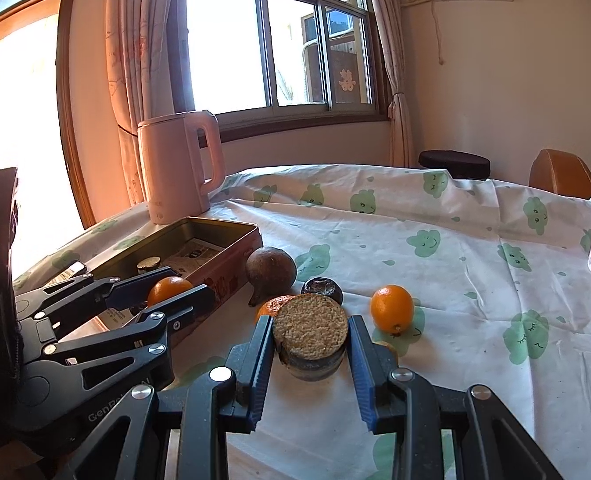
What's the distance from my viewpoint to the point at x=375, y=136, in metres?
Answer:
2.081 m
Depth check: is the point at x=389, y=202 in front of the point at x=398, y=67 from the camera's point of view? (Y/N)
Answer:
Y
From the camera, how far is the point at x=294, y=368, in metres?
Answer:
0.109 m
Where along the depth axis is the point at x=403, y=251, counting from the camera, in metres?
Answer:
0.307 m
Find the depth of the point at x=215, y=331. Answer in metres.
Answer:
0.225 m
